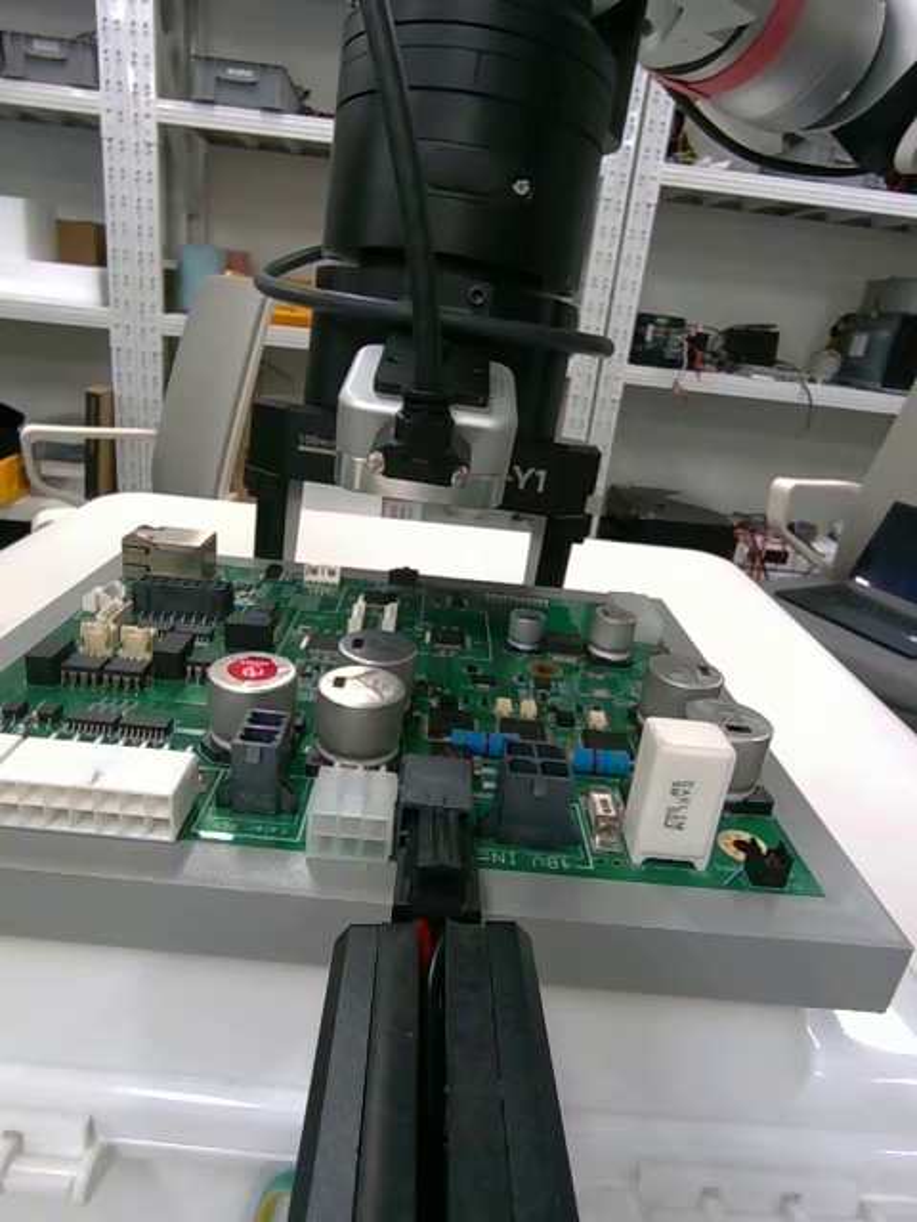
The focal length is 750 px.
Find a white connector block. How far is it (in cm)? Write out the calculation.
Position in the image: (342, 812)
Edge pixels: (346, 859), (355, 770)
Size in the image = sqrt((355 - 346)**2 + (859 - 770)**2) = 89 px
Actual size ~ 1.6 cm
Depth = focal length * actual size / size in the image = 750 * 1.6 / 89 = 13.5 cm
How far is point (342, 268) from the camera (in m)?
0.24
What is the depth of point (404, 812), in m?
0.13
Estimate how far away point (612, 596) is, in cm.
26.3
